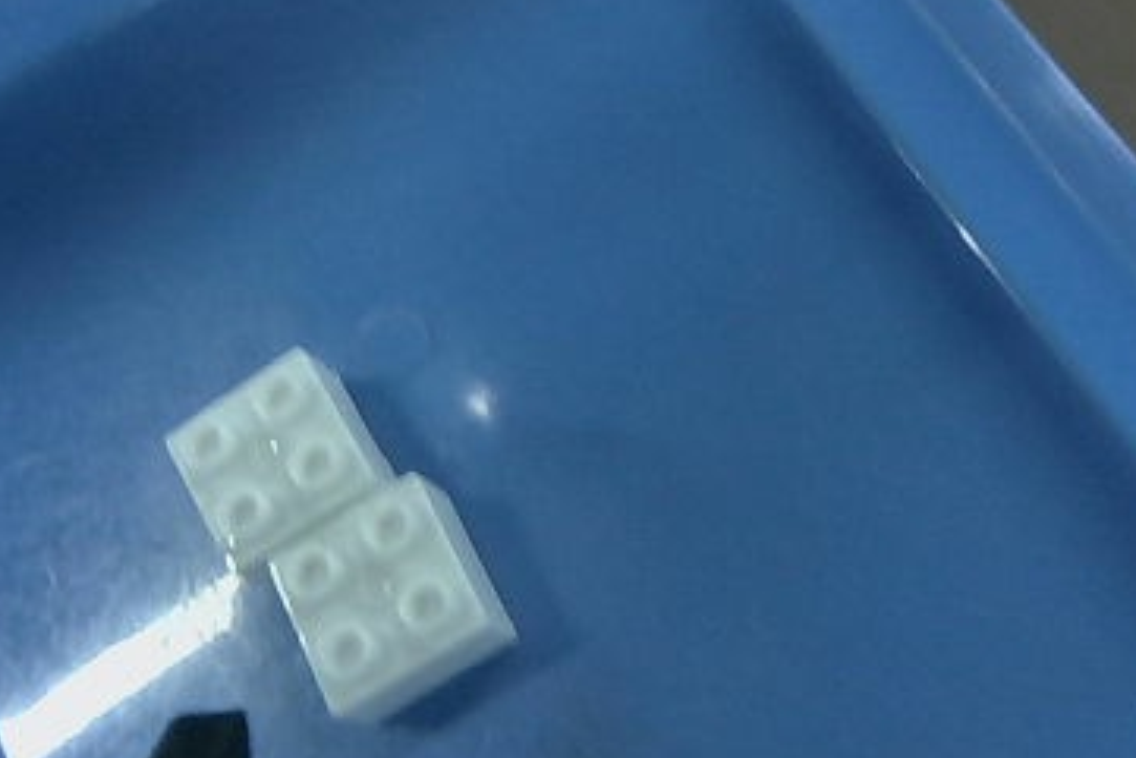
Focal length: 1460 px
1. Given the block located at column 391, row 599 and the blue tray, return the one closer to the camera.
block
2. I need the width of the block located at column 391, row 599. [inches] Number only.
1.3
